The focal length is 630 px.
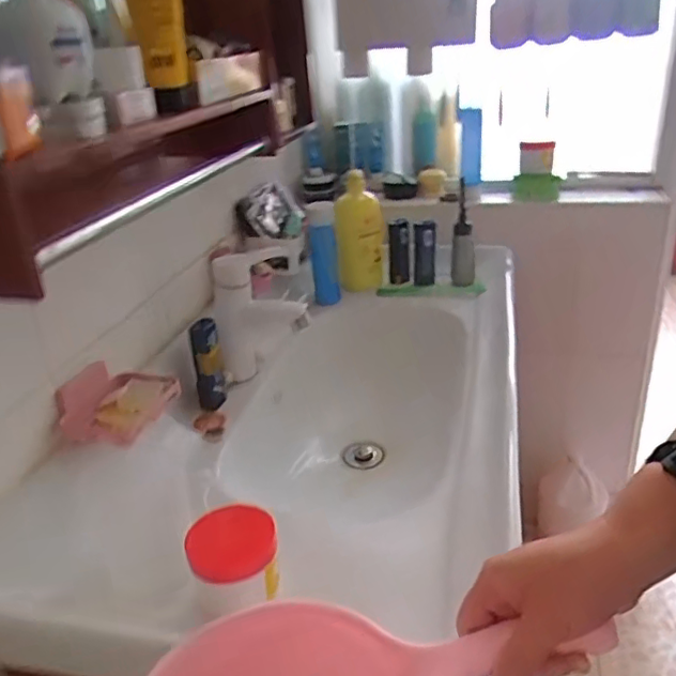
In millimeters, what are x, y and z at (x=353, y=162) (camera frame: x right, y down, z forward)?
(33, -373, 1331)

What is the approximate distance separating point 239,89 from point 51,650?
732 millimetres

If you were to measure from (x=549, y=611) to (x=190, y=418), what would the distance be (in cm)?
59.4

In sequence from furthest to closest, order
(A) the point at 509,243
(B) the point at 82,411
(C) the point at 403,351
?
(A) the point at 509,243
(C) the point at 403,351
(B) the point at 82,411

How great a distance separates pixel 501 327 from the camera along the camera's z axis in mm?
1096

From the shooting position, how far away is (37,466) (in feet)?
2.12

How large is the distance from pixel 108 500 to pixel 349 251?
0.66 metres

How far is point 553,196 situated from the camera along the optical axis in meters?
1.25

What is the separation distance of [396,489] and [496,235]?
54.9 cm

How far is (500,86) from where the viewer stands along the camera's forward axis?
120.6cm

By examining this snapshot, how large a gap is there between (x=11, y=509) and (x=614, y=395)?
1.24 meters

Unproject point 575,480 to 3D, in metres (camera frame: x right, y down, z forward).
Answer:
(0.532, 0.319, 1.405)

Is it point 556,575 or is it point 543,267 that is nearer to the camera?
point 556,575

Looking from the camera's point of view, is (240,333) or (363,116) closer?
(240,333)

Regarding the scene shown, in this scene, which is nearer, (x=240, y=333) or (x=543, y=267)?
(x=240, y=333)

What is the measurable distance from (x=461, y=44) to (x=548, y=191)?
1.075ft

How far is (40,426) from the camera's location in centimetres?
67.3

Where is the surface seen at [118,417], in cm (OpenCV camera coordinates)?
(-24.1, 8.8, 69.0)

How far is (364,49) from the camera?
122.7cm

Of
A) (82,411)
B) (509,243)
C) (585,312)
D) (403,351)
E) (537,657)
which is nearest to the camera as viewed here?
(537,657)

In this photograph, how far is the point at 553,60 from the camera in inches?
48.16

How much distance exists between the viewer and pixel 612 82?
49.63 inches

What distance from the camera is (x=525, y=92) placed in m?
1.23
